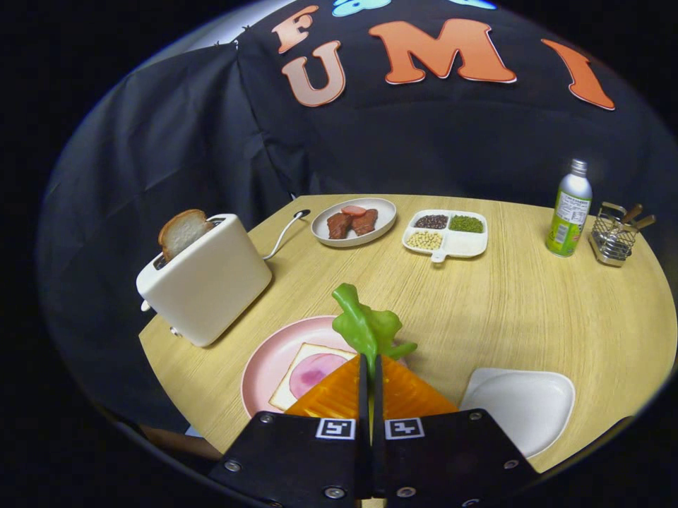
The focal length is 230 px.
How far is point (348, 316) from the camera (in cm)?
16.7
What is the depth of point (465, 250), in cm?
37.5
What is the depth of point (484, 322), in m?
0.273
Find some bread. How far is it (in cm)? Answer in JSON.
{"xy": [188, 224], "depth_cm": 26.2}
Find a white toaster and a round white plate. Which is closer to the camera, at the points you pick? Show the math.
White toaster: pixel (198, 288), depth ~ 27.5 cm
Round white plate: pixel (383, 205), depth ~ 56.3 cm
Depths: 27.5 < 56.3
Answer: white toaster
